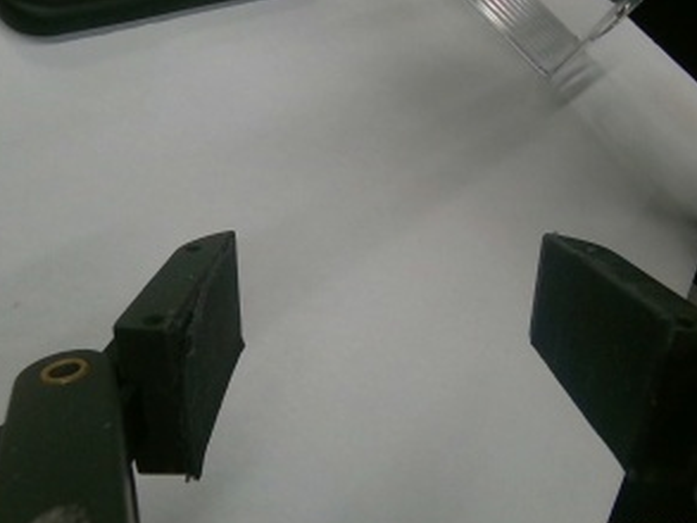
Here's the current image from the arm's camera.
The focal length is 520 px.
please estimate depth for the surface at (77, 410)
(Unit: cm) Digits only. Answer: 6.0
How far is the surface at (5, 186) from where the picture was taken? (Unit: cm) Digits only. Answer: 15.5
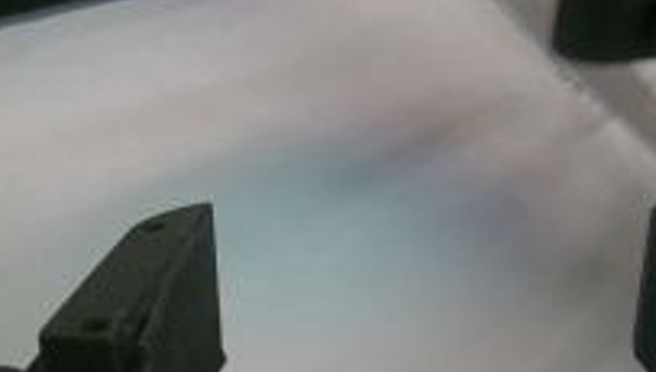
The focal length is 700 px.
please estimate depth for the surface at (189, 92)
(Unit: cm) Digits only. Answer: 24.8
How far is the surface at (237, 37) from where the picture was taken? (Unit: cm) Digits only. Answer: 27.4
